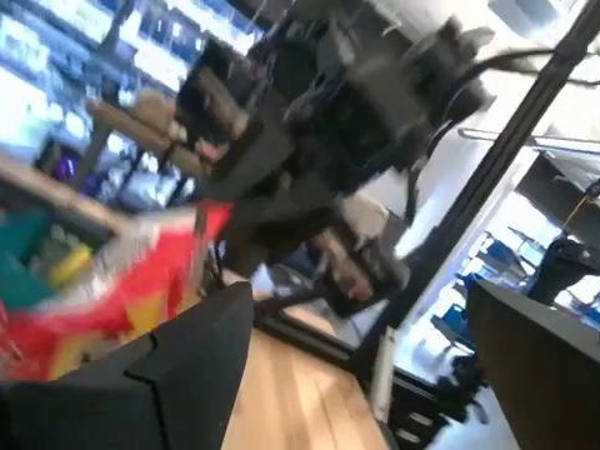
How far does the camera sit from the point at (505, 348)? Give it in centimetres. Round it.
Maybe 9 centimetres.
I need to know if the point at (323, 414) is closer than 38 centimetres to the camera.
no
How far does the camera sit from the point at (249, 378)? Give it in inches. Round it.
21 inches.
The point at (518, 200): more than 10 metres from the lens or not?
no
